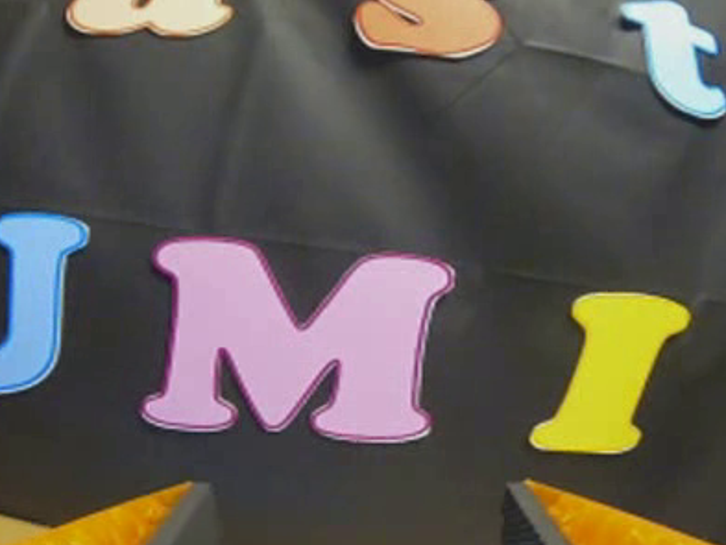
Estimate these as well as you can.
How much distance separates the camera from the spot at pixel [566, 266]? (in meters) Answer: 0.695 m from the camera.
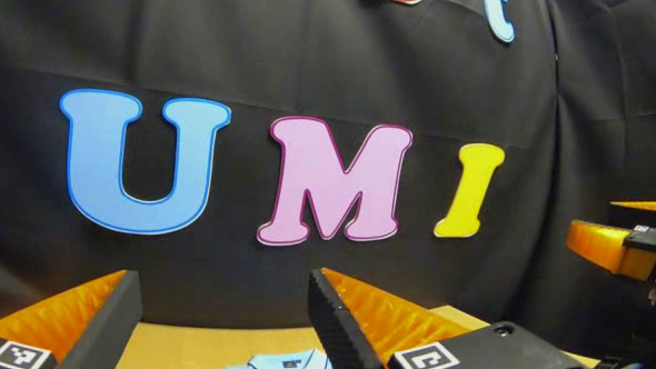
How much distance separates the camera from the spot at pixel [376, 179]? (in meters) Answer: 0.781 m from the camera.
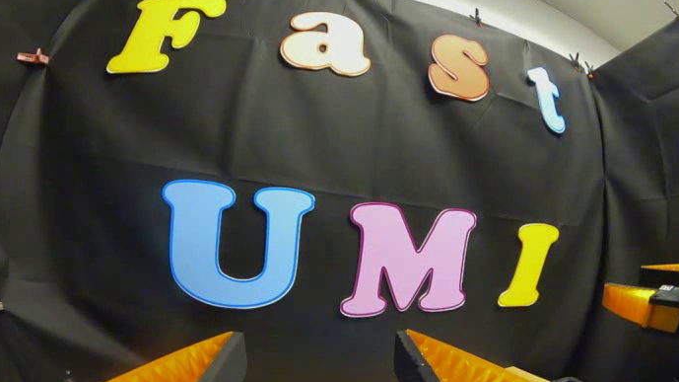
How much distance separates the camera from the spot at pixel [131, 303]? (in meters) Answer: 0.567 m from the camera.
